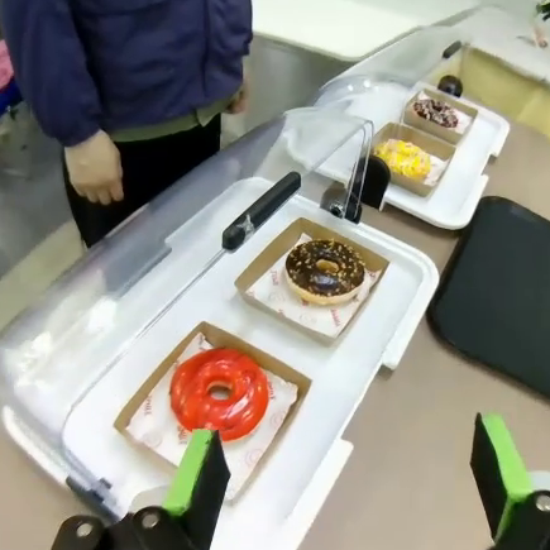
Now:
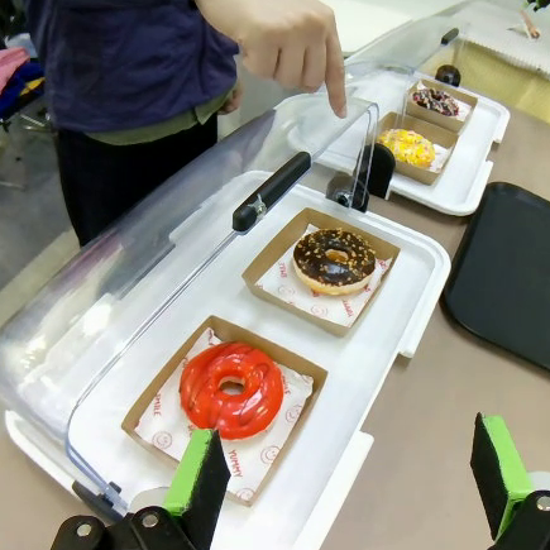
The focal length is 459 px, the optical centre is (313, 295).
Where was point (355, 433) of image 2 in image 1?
[336, 440]
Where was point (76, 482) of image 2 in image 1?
[69, 477]
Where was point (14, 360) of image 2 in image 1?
[14, 364]
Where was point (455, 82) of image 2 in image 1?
[457, 93]
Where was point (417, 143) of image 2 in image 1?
[414, 155]
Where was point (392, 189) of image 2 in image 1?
[386, 200]
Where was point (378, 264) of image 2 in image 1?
[368, 276]
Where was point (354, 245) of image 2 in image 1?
[345, 257]
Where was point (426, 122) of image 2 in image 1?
[425, 132]
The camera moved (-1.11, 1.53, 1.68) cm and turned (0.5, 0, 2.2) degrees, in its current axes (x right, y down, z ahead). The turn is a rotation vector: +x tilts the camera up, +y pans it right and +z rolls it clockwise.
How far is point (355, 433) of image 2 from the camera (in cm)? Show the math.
Same point in image 1: (336, 440)
Lens distortion: too large to triangulate
Estimated depth: about 38.5 cm
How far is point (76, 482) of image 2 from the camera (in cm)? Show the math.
Same point in image 1: (69, 477)
Lens distortion: too large to triangulate
Estimated depth: about 31.0 cm
